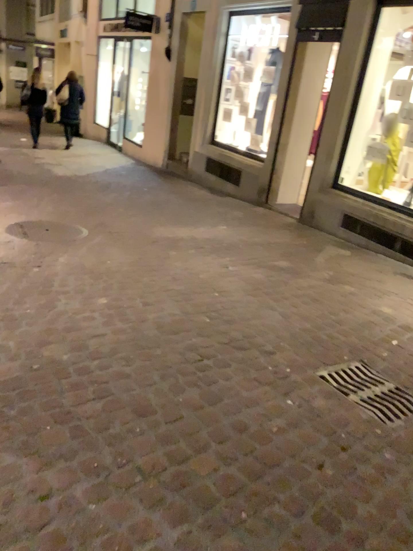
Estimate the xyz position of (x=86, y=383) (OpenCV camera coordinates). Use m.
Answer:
(-0.54, 0.52, 2.09)

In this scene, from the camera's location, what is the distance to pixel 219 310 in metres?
3.04

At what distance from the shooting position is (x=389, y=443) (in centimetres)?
198

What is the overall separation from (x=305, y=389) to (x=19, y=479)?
4.46 ft

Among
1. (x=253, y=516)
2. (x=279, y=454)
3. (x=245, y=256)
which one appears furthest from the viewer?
(x=245, y=256)

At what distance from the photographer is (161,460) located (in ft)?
5.62

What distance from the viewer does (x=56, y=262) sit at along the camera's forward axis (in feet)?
11.3

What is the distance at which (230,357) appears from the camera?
249 centimetres

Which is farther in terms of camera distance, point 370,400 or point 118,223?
point 118,223

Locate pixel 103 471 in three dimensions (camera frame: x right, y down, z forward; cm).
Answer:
(-36, 72, 163)

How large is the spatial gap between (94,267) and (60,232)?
3.00 feet

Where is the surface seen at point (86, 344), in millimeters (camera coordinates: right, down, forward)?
(-624, 390, 2391)

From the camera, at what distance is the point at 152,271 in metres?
3.55

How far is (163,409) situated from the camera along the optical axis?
1998 mm

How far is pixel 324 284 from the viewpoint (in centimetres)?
372

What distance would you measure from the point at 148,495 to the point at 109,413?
1.47 ft

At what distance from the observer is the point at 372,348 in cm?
280

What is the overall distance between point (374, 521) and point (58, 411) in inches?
49.5

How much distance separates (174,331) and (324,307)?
120 centimetres

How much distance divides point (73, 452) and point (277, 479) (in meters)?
0.76

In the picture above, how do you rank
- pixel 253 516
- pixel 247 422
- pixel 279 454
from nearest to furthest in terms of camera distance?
pixel 253 516 < pixel 279 454 < pixel 247 422

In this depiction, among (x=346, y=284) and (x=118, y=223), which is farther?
(x=118, y=223)
